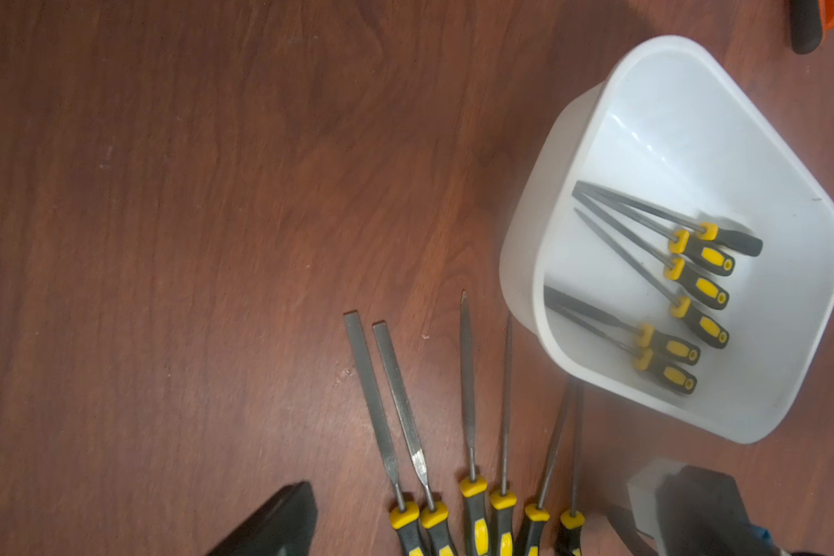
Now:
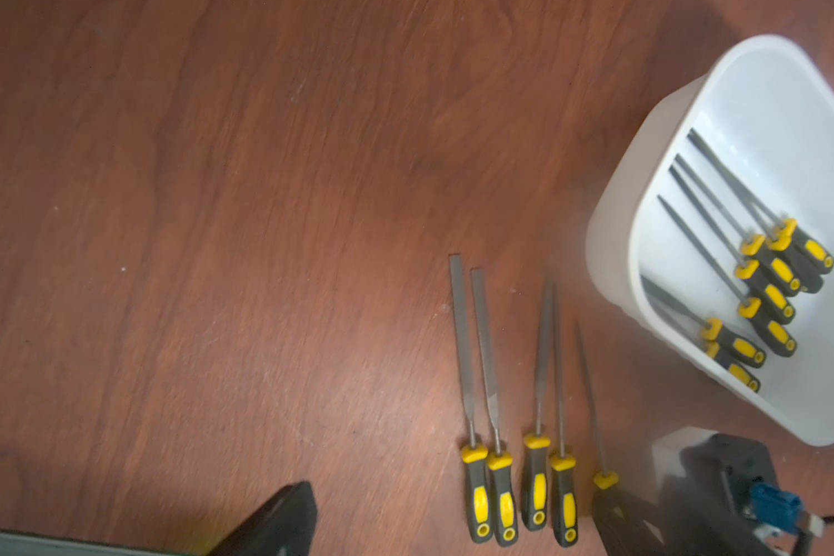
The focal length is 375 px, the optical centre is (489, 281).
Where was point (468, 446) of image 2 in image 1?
[397, 509]
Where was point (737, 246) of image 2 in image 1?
[662, 248]
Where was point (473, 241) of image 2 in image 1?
[370, 294]
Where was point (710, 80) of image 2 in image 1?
[608, 89]
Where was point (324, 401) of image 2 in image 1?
[217, 501]
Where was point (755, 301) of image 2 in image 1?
[685, 299]
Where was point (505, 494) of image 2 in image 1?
[444, 548]
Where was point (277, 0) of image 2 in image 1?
[51, 41]
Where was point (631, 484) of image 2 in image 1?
[579, 500]
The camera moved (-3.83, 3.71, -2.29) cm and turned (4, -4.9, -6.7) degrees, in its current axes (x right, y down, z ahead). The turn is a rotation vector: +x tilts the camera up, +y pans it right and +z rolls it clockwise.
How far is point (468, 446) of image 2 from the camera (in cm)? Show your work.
In image 1: (397, 509)
Lens distortion: small, but non-square pixels can throw off triangulation
Estimated depth ≈ 24.5 cm
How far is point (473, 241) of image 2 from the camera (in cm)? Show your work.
In image 1: (370, 294)
Lens distortion: small
Corrected for the turn = (370, 294) rotated by (-4, 4.9, 6.7) degrees = (402, 308)
Parallax in x = 402 - 473 = -71 px
Pixels from centre = 402 - 489 = -87 px
Depth = (focal length × move right - pixels from centre × move ahead) / parallax = (375 × (-3.83) - (-87) × (-2.29)) / (-71) = (-1436.25 - 199.23) / (-71) = -1635.48 / (-71) = 23.0 cm
